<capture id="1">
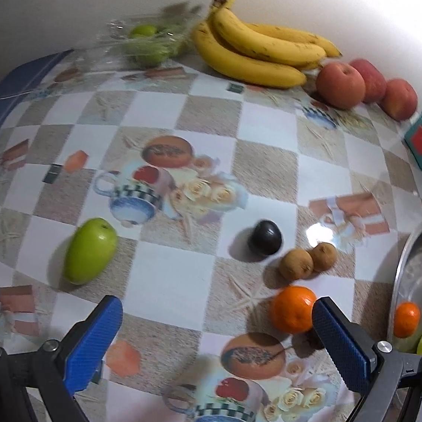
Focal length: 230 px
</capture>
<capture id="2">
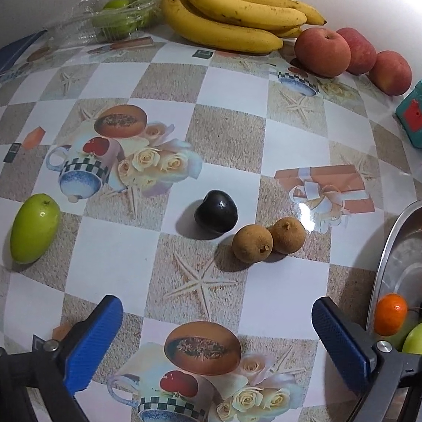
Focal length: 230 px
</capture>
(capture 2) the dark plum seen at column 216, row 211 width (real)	2.7 centimetres.
